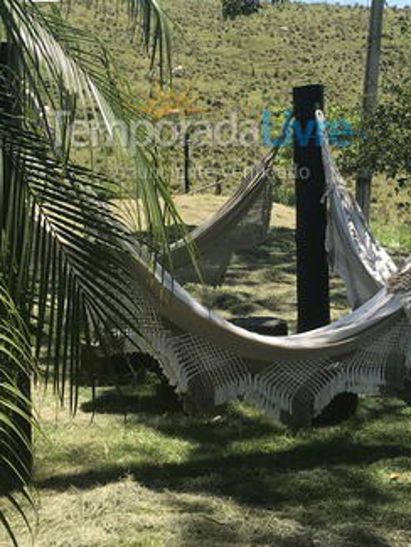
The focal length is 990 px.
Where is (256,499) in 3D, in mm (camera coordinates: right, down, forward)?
(169, 738, 3296)

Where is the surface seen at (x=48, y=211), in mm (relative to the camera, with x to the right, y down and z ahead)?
(-317, -126, 1983)

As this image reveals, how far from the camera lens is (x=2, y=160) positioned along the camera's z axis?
1902 mm

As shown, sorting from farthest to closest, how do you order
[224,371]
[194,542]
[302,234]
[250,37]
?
[250,37] > [302,234] > [224,371] > [194,542]

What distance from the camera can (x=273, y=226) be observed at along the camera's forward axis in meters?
10.5

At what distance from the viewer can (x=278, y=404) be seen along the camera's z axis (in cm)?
353

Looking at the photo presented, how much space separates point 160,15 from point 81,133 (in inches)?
13.1

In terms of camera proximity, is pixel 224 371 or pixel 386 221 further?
pixel 386 221

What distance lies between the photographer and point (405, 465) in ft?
11.9

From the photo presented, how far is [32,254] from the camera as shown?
1978 mm

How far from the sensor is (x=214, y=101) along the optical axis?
21601mm

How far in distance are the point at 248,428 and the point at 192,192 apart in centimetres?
916

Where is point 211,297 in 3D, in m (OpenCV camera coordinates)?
(0.04, 0.16, 6.93)

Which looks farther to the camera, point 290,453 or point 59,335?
point 290,453

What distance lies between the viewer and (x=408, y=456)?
3.73 m

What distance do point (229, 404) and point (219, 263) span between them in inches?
39.0

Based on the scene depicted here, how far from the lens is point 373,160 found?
276 inches

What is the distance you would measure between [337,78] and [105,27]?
601 cm

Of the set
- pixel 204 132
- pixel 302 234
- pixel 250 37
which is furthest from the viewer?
pixel 250 37

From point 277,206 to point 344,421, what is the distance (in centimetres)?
792

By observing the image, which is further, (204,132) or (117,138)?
(204,132)

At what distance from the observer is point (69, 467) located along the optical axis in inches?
143

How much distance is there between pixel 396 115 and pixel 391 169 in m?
0.39
